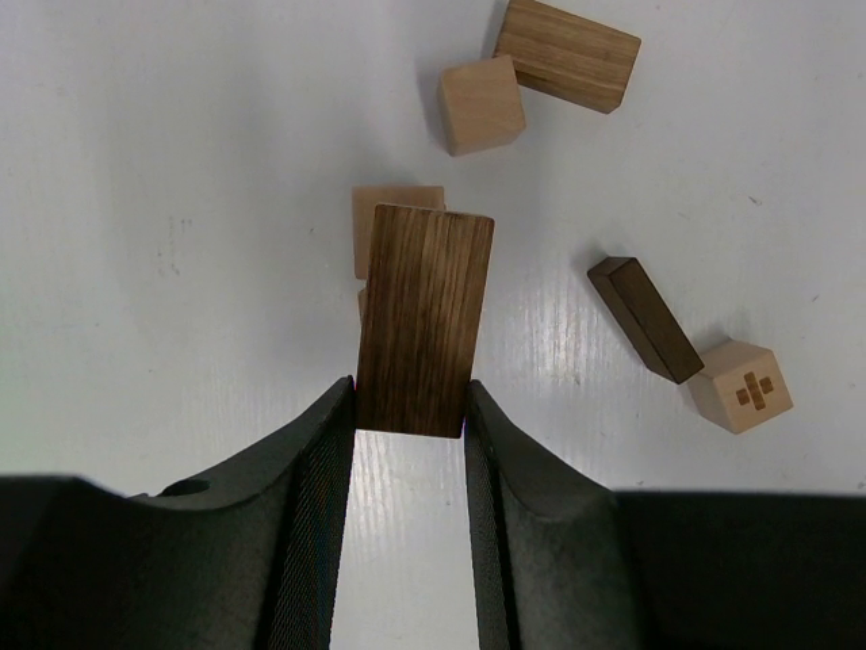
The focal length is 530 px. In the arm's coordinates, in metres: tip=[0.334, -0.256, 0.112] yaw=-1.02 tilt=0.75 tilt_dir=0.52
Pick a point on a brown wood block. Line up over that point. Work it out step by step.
Brown wood block: at (424, 317)
Going straight down, the gripper lands at: (410, 391)
Offset right in the image ≈ 0.003 m
Offset up in the image ≈ 0.023 m
Image right, in the arm's axes = (cos(yaw), sin(yaw)) = (cos(-1.02), sin(-1.02)) = (0.523, -0.852)
Image up, in the arm's axes = (-sin(yaw), cos(yaw)) = (0.852, 0.523)
Move = offset right × image right + offset up × image up = 0.003 × (0.523, -0.852) + 0.023 × (0.852, 0.523) = (0.021, 0.009) m
Goal = tip + move = (0.334, -0.256) + (0.021, 0.009) = (0.355, -0.247) m
Distance to move = √(0.021² + 0.009²) = 0.023 m
Lined up already (within 0.02 m)? 0.023 ≥ 0.02, so no
